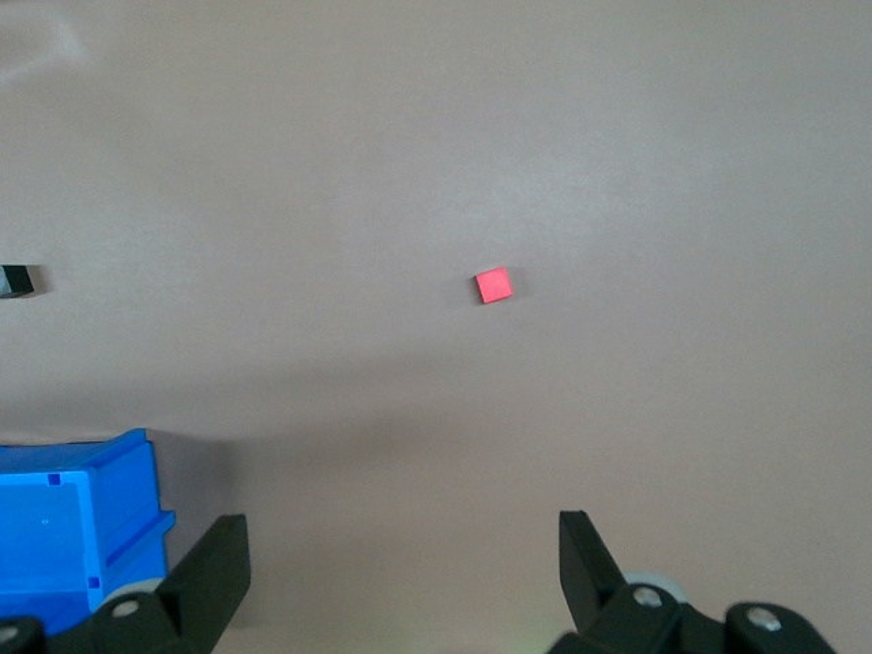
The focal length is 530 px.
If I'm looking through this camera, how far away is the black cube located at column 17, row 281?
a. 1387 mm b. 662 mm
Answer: b
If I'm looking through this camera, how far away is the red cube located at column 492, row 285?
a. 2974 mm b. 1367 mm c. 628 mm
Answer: c
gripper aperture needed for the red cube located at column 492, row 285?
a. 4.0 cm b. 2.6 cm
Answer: a
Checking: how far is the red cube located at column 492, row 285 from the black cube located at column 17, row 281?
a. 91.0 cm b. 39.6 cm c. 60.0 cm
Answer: c
